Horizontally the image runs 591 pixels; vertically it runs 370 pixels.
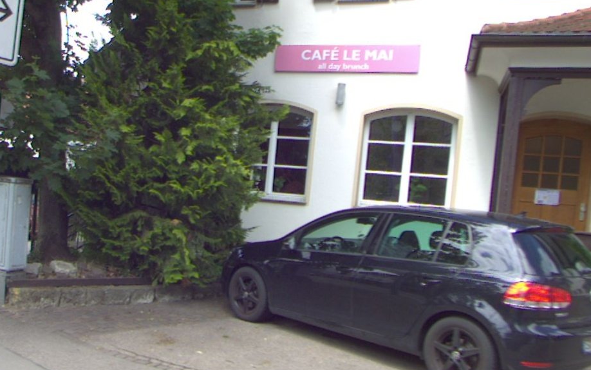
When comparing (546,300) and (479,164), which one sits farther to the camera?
(479,164)

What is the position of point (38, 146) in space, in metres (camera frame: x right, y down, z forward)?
(-2.80, -0.42, 6.62)

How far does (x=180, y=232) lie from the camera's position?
24.5 feet

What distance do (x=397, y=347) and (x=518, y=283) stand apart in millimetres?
1207

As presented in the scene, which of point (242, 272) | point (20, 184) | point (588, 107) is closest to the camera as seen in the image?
point (20, 184)

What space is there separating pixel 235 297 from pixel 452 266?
2.63 metres

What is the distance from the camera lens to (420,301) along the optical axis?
5.79m

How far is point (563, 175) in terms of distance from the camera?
32.6 feet

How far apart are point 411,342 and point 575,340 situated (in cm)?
124

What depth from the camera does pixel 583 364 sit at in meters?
5.48

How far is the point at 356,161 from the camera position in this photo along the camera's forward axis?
33.6ft

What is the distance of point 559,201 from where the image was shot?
9.93 metres

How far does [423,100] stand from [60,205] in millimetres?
5575

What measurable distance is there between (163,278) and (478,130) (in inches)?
202

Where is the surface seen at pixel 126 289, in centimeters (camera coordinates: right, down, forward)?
(-204, 121, 741)

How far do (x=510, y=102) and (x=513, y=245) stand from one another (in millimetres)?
3477

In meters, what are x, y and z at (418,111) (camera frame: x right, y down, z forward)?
(1.81, -1.06, 10.29)

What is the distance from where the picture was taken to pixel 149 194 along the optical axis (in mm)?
7512

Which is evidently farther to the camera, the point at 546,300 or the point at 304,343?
the point at 304,343

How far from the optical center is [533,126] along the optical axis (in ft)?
32.9

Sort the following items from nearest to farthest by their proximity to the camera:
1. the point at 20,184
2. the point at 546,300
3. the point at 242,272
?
1. the point at 546,300
2. the point at 20,184
3. the point at 242,272

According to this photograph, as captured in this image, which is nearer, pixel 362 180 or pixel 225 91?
pixel 225 91

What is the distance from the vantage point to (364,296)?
19.9 feet
